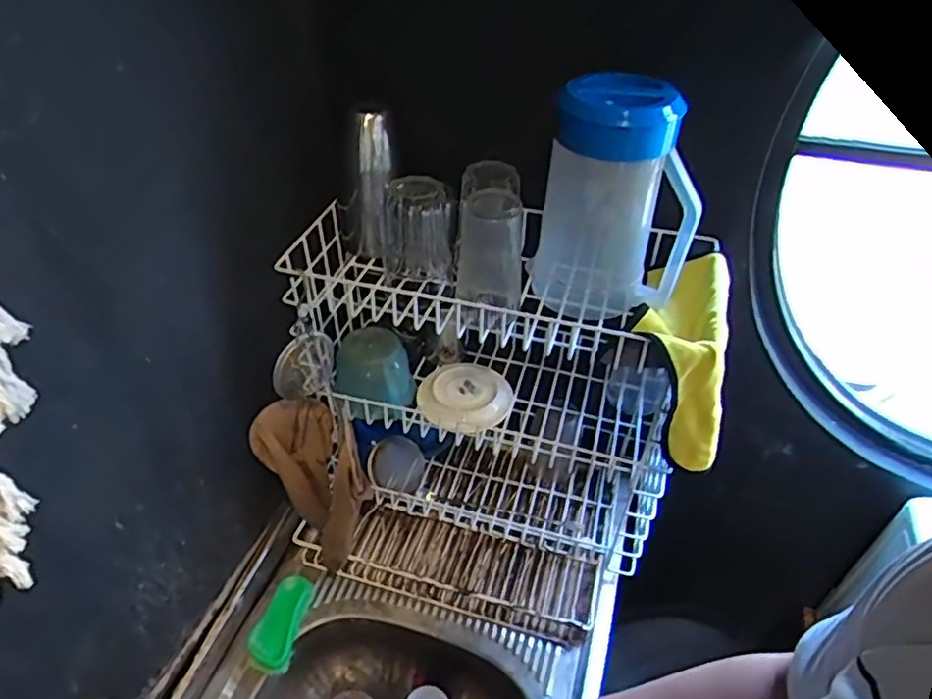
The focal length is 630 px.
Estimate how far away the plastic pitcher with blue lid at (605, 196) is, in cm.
72.4
